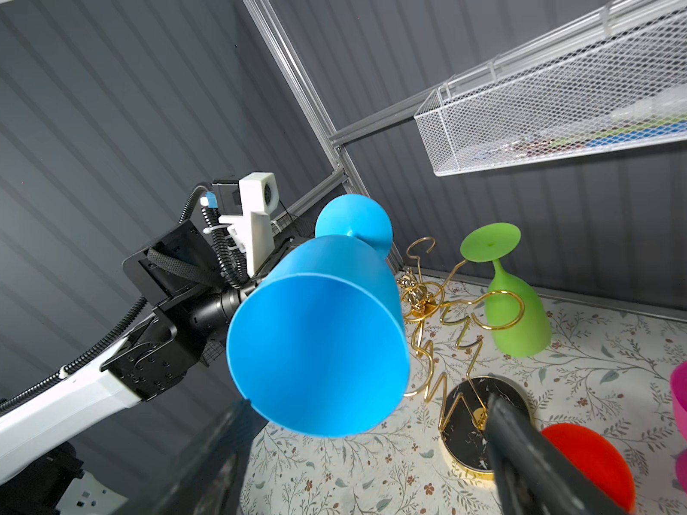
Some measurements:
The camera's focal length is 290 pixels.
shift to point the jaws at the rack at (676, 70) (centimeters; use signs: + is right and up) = [30.7, 10.8]
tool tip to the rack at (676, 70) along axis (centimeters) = 26.5
